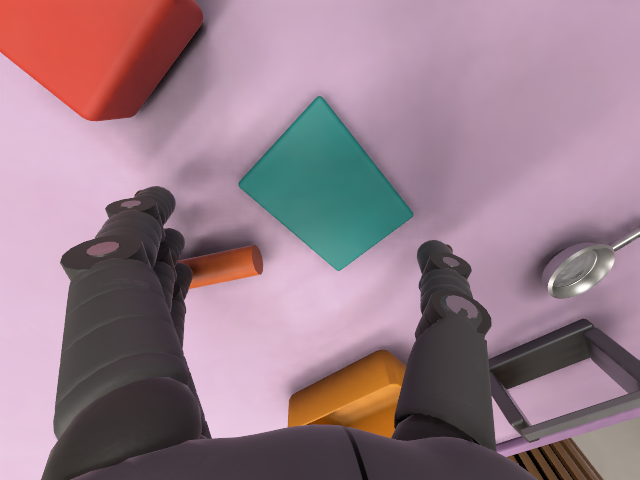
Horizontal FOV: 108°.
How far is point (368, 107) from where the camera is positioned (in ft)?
0.394

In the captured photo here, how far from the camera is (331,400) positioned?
221 millimetres

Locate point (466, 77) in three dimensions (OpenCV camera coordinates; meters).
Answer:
(0.072, -0.080, 0.116)

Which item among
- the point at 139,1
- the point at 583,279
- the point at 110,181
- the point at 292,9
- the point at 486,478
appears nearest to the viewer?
the point at 486,478

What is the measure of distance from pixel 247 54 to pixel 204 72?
0.022m

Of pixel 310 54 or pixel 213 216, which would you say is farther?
pixel 213 216

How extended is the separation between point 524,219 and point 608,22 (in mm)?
101

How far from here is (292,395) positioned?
256 mm

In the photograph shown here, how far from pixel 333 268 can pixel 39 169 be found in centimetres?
17.8

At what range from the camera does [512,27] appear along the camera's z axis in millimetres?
107

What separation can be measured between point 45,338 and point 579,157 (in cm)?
40.6

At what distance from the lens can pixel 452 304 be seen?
0.289 ft

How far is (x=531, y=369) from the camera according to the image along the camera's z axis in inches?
9.62

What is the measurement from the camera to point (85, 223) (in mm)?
144

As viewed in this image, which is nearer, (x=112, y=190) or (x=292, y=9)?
(x=292, y=9)

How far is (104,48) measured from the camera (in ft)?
0.262

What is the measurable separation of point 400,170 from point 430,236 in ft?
0.179

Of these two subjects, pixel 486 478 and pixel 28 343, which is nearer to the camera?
pixel 486 478

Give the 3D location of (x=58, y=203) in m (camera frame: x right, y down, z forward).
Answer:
(-0.152, -0.021, 0.136)

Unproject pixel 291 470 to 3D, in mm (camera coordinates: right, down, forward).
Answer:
(-3, 27, 28)

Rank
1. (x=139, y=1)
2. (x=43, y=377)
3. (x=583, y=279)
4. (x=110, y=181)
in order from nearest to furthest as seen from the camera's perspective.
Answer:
(x=139, y=1) < (x=110, y=181) < (x=583, y=279) < (x=43, y=377)

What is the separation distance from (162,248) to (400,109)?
0.443 ft

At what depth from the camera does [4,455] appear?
29.8 centimetres
